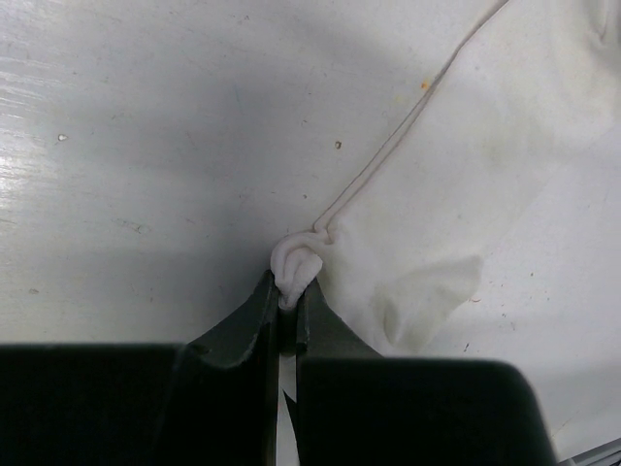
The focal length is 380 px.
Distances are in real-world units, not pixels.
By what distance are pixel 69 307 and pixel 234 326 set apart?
69mm

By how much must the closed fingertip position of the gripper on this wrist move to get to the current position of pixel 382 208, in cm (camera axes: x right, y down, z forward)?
(3.8, -2.9, 1.5)

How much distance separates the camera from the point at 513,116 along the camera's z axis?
0.179m

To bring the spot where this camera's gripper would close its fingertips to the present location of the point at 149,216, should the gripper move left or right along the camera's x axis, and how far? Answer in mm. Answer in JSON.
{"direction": "left", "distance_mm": 46}

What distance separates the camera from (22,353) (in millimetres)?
35

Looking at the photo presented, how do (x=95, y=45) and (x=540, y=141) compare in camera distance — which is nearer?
(x=95, y=45)

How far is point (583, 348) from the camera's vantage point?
1.092 feet

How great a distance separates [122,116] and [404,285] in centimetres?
14.1

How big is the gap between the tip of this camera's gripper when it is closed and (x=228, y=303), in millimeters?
27

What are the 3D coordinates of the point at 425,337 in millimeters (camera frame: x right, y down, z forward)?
(64, 56, 208)

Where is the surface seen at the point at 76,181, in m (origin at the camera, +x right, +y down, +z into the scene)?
(-0.068, -0.016, 0.110)

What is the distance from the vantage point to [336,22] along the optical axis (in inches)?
4.92

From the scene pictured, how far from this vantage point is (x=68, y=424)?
3.1 centimetres

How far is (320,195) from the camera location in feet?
0.489

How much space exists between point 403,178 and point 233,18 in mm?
91

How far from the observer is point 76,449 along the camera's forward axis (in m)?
0.030

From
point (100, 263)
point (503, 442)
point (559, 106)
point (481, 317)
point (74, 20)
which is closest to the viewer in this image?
point (503, 442)

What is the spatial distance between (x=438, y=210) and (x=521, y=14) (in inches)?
3.48

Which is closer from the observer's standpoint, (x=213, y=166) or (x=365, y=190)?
(x=213, y=166)

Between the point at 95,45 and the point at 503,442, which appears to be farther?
the point at 95,45

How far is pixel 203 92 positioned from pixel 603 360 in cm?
44.1

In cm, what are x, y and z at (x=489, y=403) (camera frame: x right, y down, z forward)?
(1.5, 1.4, 3.2)

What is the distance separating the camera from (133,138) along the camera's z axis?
0.112 m

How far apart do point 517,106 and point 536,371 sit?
23.1 cm

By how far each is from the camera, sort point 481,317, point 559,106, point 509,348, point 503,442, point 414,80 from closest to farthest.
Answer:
point 503,442, point 414,80, point 559,106, point 481,317, point 509,348

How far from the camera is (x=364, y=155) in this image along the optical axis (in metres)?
0.151

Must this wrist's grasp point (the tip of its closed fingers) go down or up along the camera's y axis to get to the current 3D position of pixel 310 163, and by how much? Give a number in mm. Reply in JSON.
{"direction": "up", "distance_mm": 44}
